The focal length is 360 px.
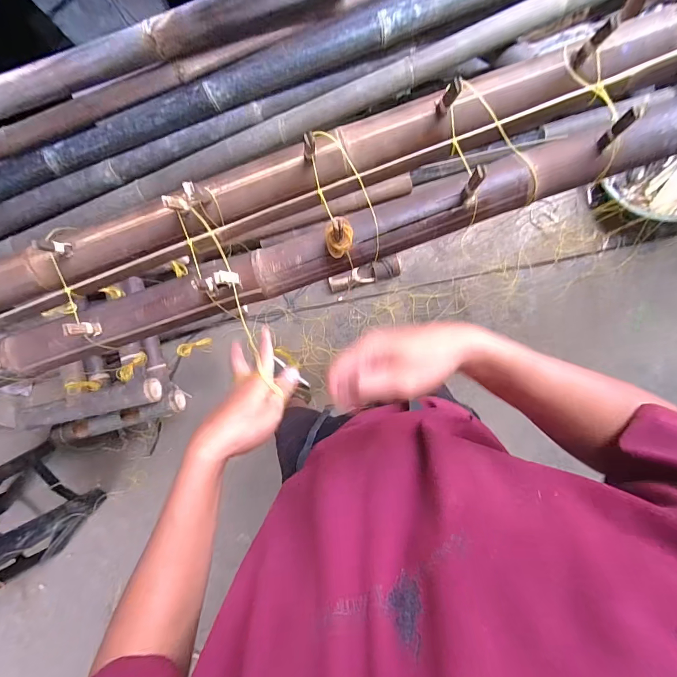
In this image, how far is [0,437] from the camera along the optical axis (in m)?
1.619

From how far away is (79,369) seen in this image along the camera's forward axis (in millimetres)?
1337

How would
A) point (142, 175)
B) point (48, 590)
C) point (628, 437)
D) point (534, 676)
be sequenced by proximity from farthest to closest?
point (48, 590) → point (142, 175) → point (628, 437) → point (534, 676)

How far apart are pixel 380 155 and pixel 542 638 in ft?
1.702

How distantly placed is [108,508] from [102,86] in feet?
5.101

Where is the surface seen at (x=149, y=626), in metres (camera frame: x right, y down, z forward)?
(-0.162, 0.248, 0.309)

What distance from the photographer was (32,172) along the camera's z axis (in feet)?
3.171

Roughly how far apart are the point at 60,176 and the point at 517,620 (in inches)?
51.34

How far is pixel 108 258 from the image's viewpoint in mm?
541

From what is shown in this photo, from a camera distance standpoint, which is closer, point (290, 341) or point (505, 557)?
point (505, 557)

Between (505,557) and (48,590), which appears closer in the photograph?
(505,557)

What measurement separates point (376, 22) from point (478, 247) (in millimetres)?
790

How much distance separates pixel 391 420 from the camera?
0.499 metres

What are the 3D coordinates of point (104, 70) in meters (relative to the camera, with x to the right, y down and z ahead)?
(-0.676, -0.774, 1.039)

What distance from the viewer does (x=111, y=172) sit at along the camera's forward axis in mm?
1002

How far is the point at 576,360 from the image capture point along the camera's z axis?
59.47 inches

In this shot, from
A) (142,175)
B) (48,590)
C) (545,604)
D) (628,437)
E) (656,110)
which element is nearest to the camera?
(545,604)

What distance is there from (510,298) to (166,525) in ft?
4.661

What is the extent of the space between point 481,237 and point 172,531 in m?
1.364

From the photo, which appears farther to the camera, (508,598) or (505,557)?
(505,557)

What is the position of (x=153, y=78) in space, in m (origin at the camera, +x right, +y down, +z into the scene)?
(-0.548, -0.772, 1.066)

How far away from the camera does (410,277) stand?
142.3 centimetres

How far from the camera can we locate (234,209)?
0.514m
